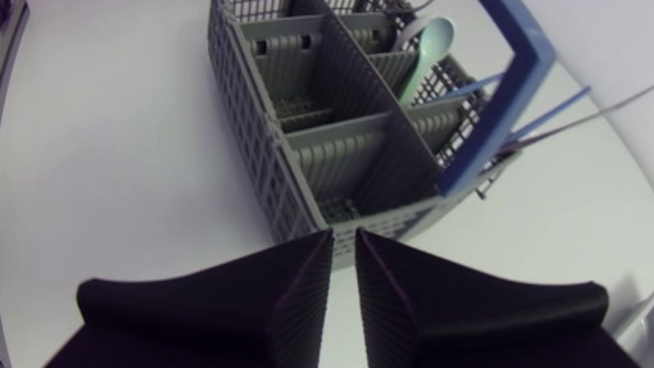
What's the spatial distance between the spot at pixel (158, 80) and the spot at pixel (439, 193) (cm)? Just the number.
29
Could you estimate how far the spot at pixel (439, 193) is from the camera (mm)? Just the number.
179
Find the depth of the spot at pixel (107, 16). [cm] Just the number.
34
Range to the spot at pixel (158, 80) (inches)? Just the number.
12
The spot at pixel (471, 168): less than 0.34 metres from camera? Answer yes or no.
yes
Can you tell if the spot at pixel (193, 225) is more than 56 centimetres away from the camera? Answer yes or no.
no
